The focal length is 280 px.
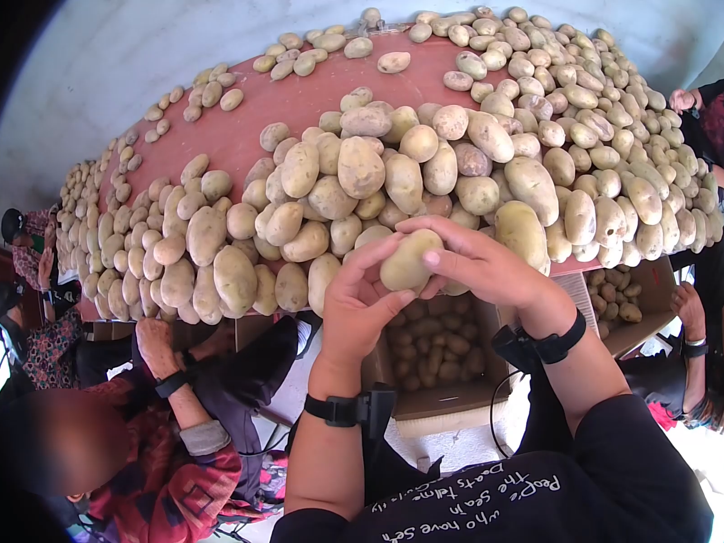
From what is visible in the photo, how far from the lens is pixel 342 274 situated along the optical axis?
273mm

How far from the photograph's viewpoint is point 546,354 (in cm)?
23.4

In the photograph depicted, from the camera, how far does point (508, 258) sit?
8.98 inches

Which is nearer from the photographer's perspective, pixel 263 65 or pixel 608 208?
pixel 608 208

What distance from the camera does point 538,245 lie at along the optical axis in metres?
0.294

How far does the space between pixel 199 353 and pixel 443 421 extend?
23.99 inches

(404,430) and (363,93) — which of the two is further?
(404,430)

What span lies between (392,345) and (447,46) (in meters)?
0.829

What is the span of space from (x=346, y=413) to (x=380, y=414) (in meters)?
0.043

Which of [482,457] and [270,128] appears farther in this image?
[482,457]

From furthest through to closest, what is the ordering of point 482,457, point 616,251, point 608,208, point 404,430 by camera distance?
point 482,457, point 404,430, point 616,251, point 608,208

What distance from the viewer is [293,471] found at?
26.6 centimetres

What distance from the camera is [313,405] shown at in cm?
29.2

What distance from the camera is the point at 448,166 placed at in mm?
344

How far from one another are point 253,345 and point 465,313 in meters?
0.572

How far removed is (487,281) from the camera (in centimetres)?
22.6

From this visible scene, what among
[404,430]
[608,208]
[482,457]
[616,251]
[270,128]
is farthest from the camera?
[482,457]

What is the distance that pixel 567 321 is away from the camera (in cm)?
21.8

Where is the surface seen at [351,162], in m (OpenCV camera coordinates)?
(-0.015, -0.127, 0.309)

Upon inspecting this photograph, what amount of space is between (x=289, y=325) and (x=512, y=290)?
0.593 metres

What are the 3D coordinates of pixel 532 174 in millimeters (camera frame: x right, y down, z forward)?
(234, -137, 319)

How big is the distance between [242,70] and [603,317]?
4.541 feet

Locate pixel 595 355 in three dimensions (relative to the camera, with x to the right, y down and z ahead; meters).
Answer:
(0.244, 0.093, 0.208)
